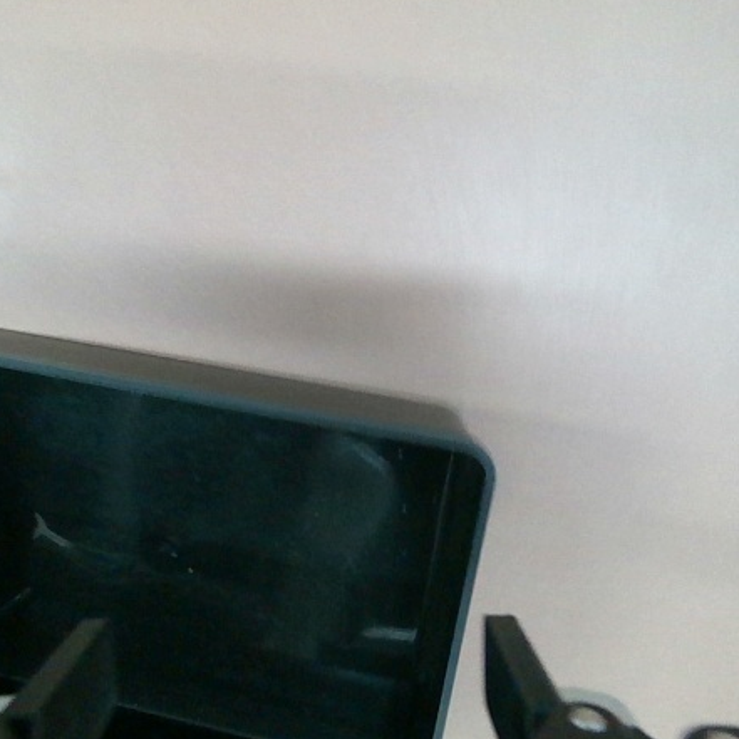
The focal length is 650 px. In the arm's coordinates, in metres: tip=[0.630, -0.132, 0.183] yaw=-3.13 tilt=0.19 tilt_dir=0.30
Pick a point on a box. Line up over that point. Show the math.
Box: pixel (268, 533)
Where the gripper would land: (382, 444)
Error right in the image ~ -0.066 m
Error up in the image ~ -0.054 m
Image right, in the arm's axes = (cos(yaw), sin(yaw)) = (cos(-3.13), sin(-3.13)) = (-1.000, -0.012)
Image up, in the arm's axes = (-sin(yaw), cos(yaw)) = (0.012, -1.000)
Move = error right * image right + error up * image up = -0.066 * (-1.000, -0.012) + (-0.054) * (0.012, -1.000) = (0.065, 0.055) m
Goal = tip + move = (0.630, -0.132) + (0.065, 0.055) = (0.695, -0.077) m
Length of the move = sqrt(0.065**2 + 0.055**2) = 0.085 m
Lined up before moving (within 0.02 m)? 0.085 >= 0.02, so no
